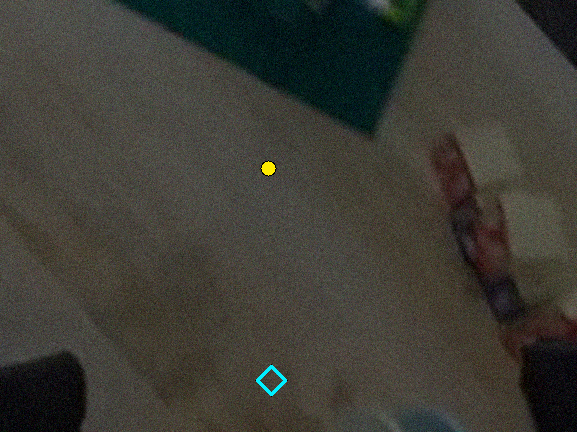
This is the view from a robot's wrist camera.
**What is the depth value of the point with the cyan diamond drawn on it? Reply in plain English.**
The estimated depth of the point with the cyan diamond drawn on it from the camera is 44.6cm.

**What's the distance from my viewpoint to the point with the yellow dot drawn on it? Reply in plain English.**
The point with the yellow dot drawn on it appears at a camera distance of 48.5cm.

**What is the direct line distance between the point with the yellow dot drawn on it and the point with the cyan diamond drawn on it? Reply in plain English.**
From the point with the yellow dot drawn on it to the point with the cyan diamond drawn on it it is 10.8cm.

